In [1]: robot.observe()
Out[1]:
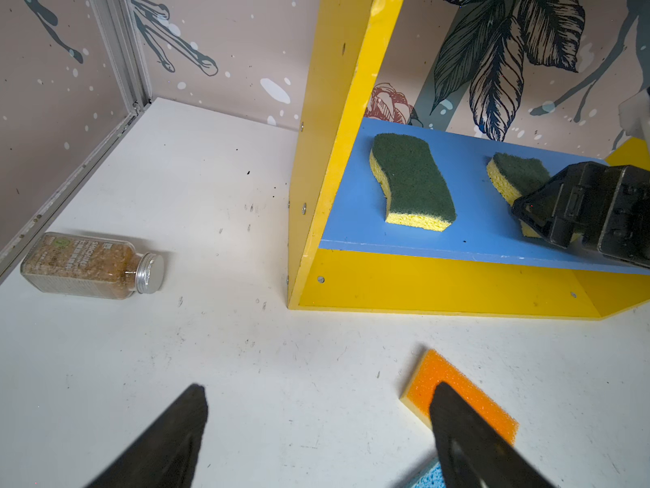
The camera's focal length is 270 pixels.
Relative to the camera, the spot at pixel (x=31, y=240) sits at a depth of 37cm.
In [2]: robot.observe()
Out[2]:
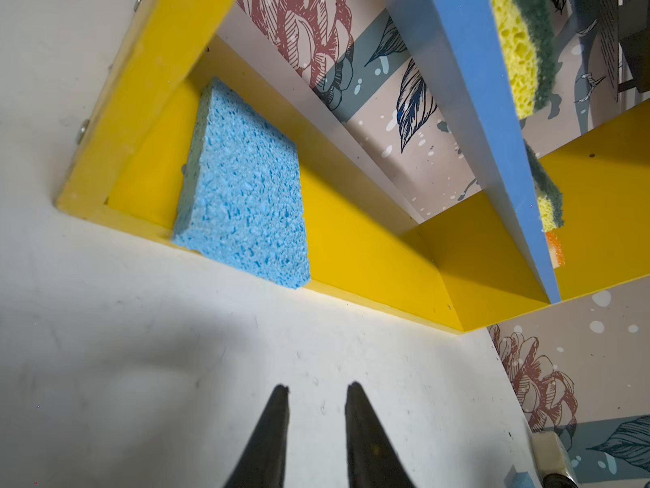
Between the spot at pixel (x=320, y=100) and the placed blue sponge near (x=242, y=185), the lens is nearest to the placed blue sponge near (x=242, y=185).
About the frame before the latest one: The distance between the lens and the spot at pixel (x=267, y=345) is 32cm.
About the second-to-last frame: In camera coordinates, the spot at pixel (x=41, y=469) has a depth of 23cm.
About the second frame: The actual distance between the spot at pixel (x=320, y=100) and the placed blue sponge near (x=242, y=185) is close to 39cm.
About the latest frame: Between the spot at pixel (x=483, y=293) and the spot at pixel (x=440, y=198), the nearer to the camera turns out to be the spot at pixel (x=483, y=293).
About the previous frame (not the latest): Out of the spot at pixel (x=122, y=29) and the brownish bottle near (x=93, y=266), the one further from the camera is the spot at pixel (x=122, y=29).
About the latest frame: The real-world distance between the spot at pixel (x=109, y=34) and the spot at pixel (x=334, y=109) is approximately 39cm.
